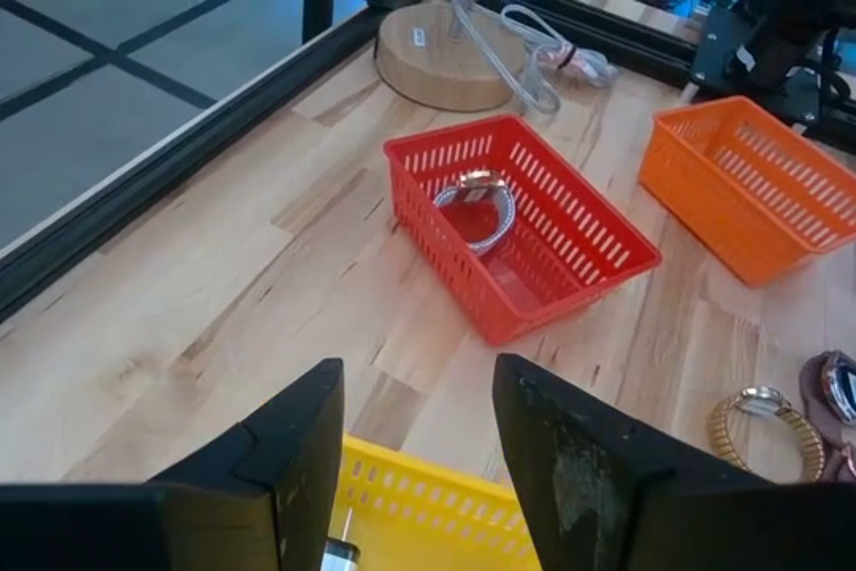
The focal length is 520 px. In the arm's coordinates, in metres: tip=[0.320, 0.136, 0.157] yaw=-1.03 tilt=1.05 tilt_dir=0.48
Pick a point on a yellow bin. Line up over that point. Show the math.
Yellow bin: at (420, 508)
Where the gripper would land: (363, 564)
Gap right in the image ≈ 0.023 m
Gap up in the image ≈ 0.017 m
Image right, in the arm's axes = (cos(yaw), sin(yaw)) = (cos(-1.03), sin(-1.03)) = (0.515, -0.857)
Image up, in the arm's axes = (-sin(yaw), cos(yaw)) = (0.857, 0.515)
Move = gap right * image right + gap up * image up = 0.023 * (0.515, -0.857) + 0.017 * (0.857, 0.515) = (0.026, -0.011) m
New position = tip + move = (0.320, 0.136) + (0.026, -0.011) = (0.346, 0.125) m
Length of the move = sqrt(0.026^2 + (-0.011)^2) = 0.028 m
Lined up before the move (within 0.02 m)? 0.028 >= 0.02, so no
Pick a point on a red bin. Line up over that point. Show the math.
Red bin: at (563, 206)
Where the gripper would land: (363, 564)
Gap right in the image ≈ 0.130 m
Gap up in the image ≈ 0.216 m
Image right, in the arm's axes = (cos(yaw), sin(yaw)) = (cos(-1.03), sin(-1.03)) = (0.515, -0.857)
Image up, in the arm's axes = (-sin(yaw), cos(yaw)) = (0.857, 0.515)
Move = gap right * image right + gap up * image up = 0.130 * (0.515, -0.857) + 0.216 * (0.857, 0.515) = (0.252, 0.000) m
New position = tip + move = (0.320, 0.136) + (0.252, 0.000) = (0.572, 0.136) m
Length of the move = sqrt(0.252^2 + 0.000^2) = 0.252 m
Lined up before the move (within 0.02 m)? 0.252 >= 0.02, so no
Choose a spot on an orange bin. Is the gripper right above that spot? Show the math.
Orange bin: at (755, 175)
Where the gripper would land: (363, 564)
Gap right in the image ≈ 0.316 m
Gap up in the image ≈ 0.289 m
Image right, in the arm's axes = (cos(yaw), sin(yaw)) = (cos(-1.03), sin(-1.03)) = (0.515, -0.857)
Image up, in the arm's axes = (-sin(yaw), cos(yaw)) = (0.857, 0.515)
Move = gap right * image right + gap up * image up = 0.316 * (0.515, -0.857) + 0.289 * (0.857, 0.515) = (0.410, -0.122) m
New position = tip + move = (0.320, 0.136) + (0.410, -0.122) = (0.730, 0.014) m
Length of the move = sqrt(0.410^2 + (-0.122)^2) = 0.428 m
Lined up (within 0.02 m)? 0.428 >= 0.02, so no
